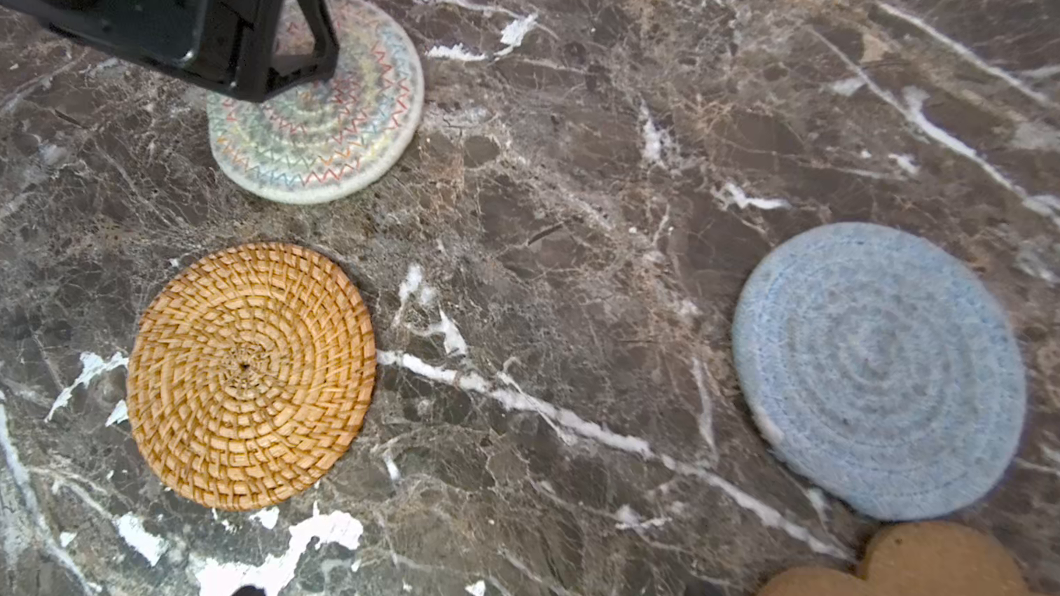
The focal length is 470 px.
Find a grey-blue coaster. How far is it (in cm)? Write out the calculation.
Position in the image: (874, 345)
Edges: (810, 479), (952, 256)
Size in the image = √((952 - 810)² + (479 - 256)²) = 264 px
True size ≈ 10.6 cm
Distance = focal length · true size / size in the image = 470 · 10.6 / 264 = 18.9 cm
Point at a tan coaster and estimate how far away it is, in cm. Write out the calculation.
Position in the image: (253, 360)
Edges: (251, 244), (251, 508)
Size in the image = 508 - 244 = 264 px
True size ≈ 10.5 cm
Distance = focal length · true size / size in the image = 470 · 10.5 / 264 = 18.7 cm
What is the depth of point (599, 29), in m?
0.231
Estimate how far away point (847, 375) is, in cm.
18.2
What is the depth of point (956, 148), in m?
0.207
